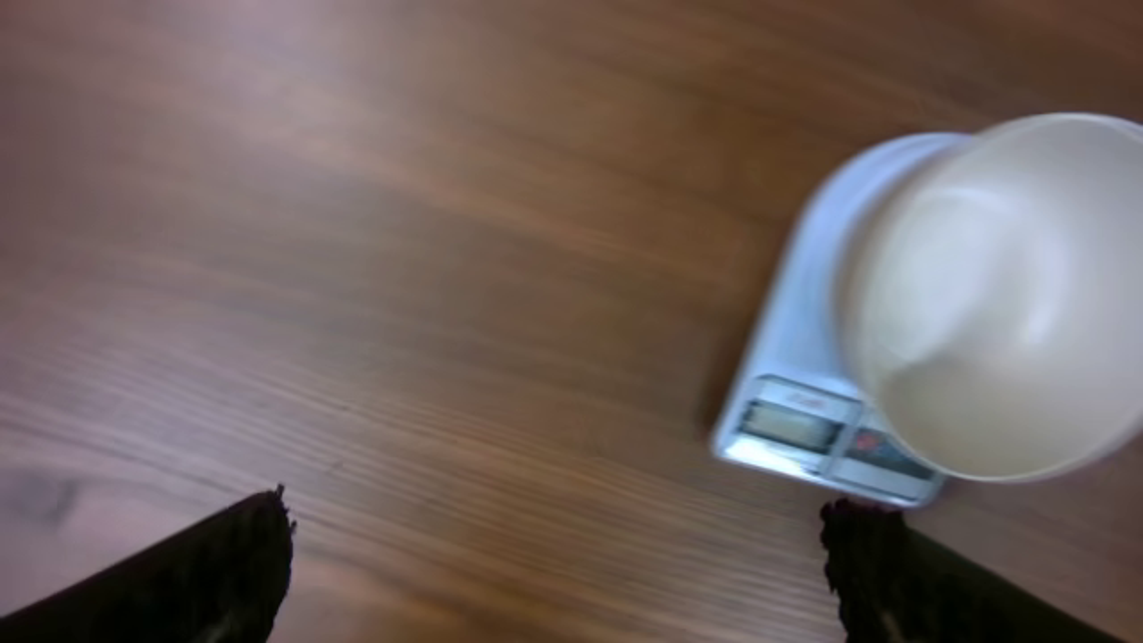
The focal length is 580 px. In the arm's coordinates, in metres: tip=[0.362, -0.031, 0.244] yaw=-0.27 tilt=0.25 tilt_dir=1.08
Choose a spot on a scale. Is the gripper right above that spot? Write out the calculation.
Scale: at (795, 424)
Spot straight below the gripper: (548, 289)
Error right in the picture ≈ 0.151 m
Error up in the picture ≈ -0.081 m
Picture right, in the arm's axes = (cos(yaw), sin(yaw)) = (cos(-0.27), sin(-0.27)) = (0.964, -0.267)
Picture up, in the arm's axes = (-sin(yaw), cos(yaw)) = (0.267, 0.964)
Move = error right × picture right + error up × picture up = 0.151 × (0.964, -0.267) + (-0.081) × (0.267, 0.964) = (0.124, -0.118) m
New position = tip + move = (0.362, -0.031) + (0.124, -0.118) = (0.486, -0.149) m
Length of the move = √(0.124² + (-0.118)²) = 0.171 m
Lined up (within 0.02 m)? 0.171 ≥ 0.02, so no
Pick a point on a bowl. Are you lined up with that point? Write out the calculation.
Bowl: at (1009, 295)
Spot straight below the gripper: (548, 289)
Error right in the picture ≈ 0.261 m
Error up in the picture ≈ 0.002 m
Picture right, in the arm's axes = (cos(yaw), sin(yaw)) = (cos(-0.27), sin(-0.27)) = (0.964, -0.267)
Picture up, in the arm's axes = (-sin(yaw), cos(yaw)) = (0.267, 0.964)
Move = error right × picture right + error up × picture up = 0.261 × (0.964, -0.267) + 0.002 × (0.267, 0.964) = (0.252, -0.068) m
New position = tip + move = (0.362, -0.031) + (0.252, -0.068) = (0.614, -0.099) m
Length of the move = √(0.252² + (-0.068)²) = 0.261 m
Lined up (within 0.02 m)? 0.261 ≥ 0.02, so no
